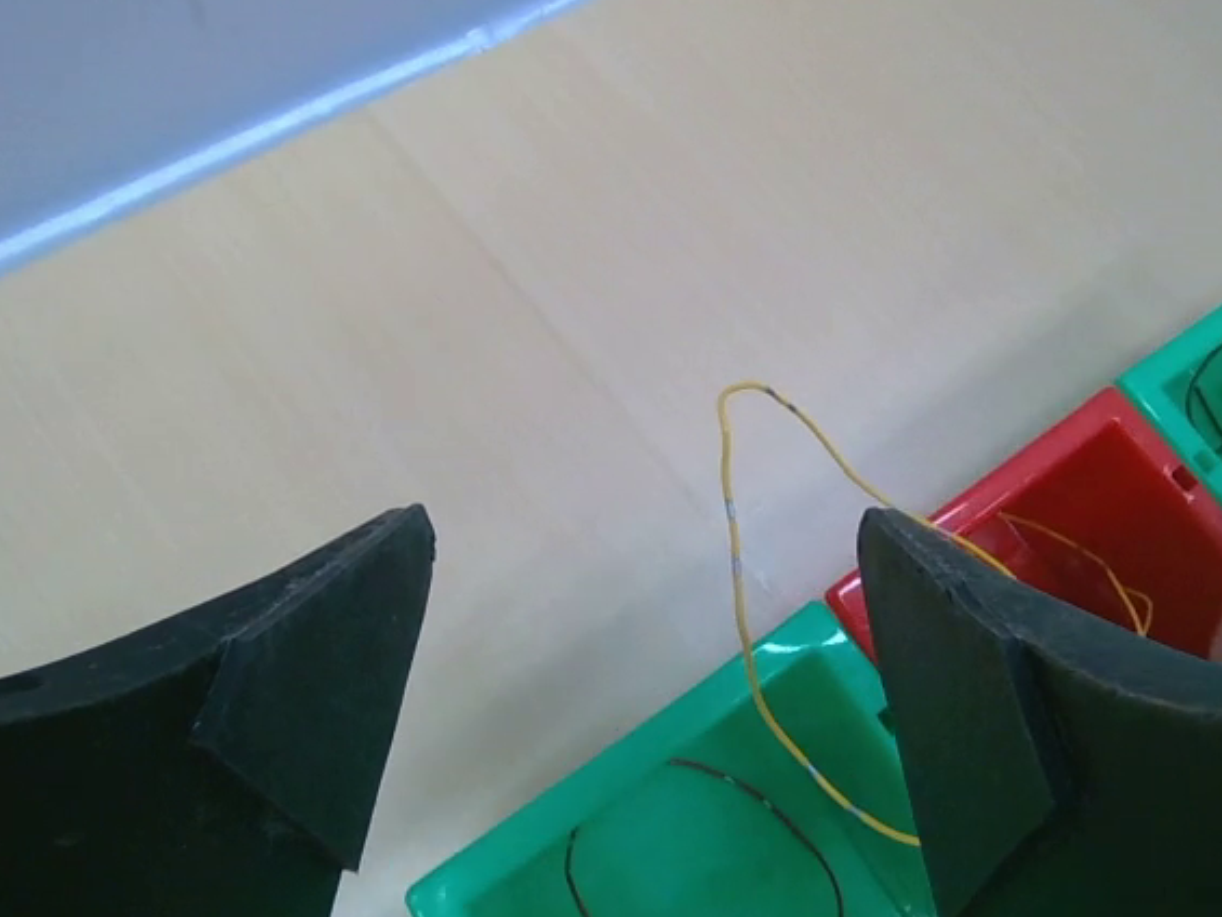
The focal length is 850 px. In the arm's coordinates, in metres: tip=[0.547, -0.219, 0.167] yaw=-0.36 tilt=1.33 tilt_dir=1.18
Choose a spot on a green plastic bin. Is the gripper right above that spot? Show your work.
Green plastic bin: at (682, 857)
Where the gripper would land: (594, 666)
Gap right in the picture ≈ 0.029 m
Gap up in the picture ≈ -0.057 m
Picture right, in the arm's axes = (cos(yaw), sin(yaw)) = (cos(-0.36), sin(-0.36)) = (0.936, -0.352)
Picture up, in the arm's axes = (-sin(yaw), cos(yaw)) = (0.352, 0.936)
Move = gap right · picture right + gap up · picture up = 0.029 · (0.936, -0.352) + (-0.057) · (0.352, 0.936) = (0.007, -0.064) m
Goal = tip + move = (0.547, -0.219) + (0.007, -0.064) = (0.554, -0.283) m
Length of the move = √(0.007² + (-0.064)²) = 0.064 m
Lined up (within 0.02 m)? 0.064 ≥ 0.02, so no
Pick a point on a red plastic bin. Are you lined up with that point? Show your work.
Red plastic bin: at (1099, 479)
Where the gripper would land: (594, 666)
Gap right in the picture ≈ 0.154 m
Gap up in the picture ≈ 0.051 m
Picture right, in the arm's axes = (cos(yaw), sin(yaw)) = (cos(-0.36), sin(-0.36)) = (0.936, -0.352)
Picture up, in the arm's axes = (-sin(yaw), cos(yaw)) = (0.352, 0.936)
Move = gap right · picture right + gap up · picture up = 0.154 · (0.936, -0.352) + 0.051 · (0.352, 0.936) = (0.162, -0.006) m
Goal = tip + move = (0.547, -0.219) + (0.162, -0.006) = (0.709, -0.225) m
Length of the move = √(0.162² + (-0.006)²) = 0.162 m
Lined up (within 0.02 m)? 0.162 ≥ 0.02, so no
